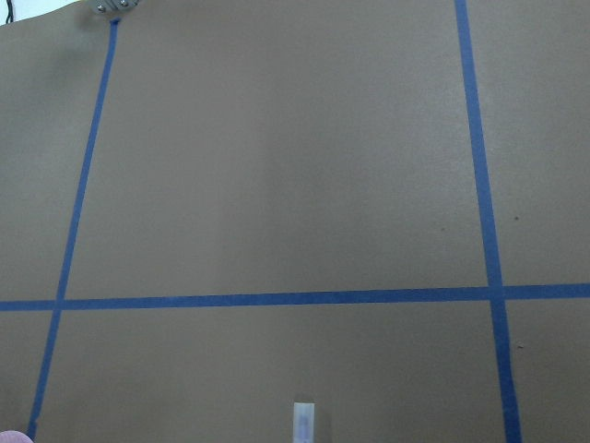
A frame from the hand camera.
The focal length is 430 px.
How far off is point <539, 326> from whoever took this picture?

Looks like 30.1 cm.

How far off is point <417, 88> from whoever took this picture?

Looks like 39.1 cm.

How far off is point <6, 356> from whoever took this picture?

Looks like 41.4 cm.

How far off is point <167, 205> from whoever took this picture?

Looks like 42.3 cm.

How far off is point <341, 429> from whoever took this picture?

Looks like 31.4 cm.

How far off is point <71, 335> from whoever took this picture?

Looks like 40.3 cm.

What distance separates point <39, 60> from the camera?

55.6 cm or so.

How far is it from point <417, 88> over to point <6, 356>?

About 47.0 cm.

